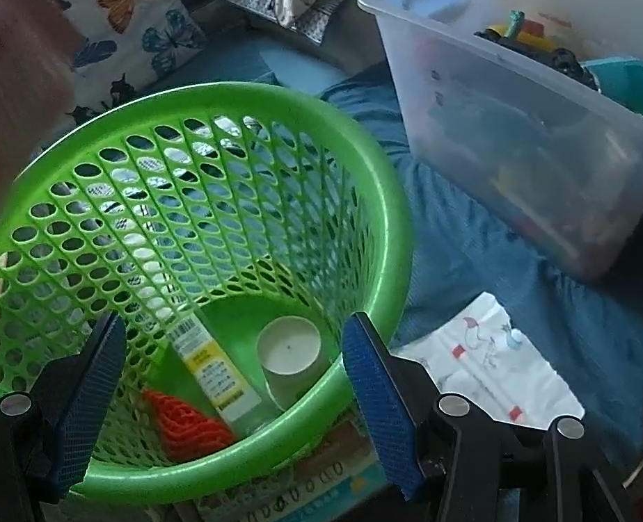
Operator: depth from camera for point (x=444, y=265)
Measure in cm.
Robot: 51.1 cm.
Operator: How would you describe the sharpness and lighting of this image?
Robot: The image is somewhat soft and grainy, with dim, uneven lighting.
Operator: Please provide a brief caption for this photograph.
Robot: Green basket holding assorted items
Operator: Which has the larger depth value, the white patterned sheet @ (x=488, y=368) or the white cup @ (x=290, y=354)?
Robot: The white patterned sheet.
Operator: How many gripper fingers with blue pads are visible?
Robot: Two
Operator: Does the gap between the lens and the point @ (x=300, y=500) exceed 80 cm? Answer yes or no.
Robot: No.
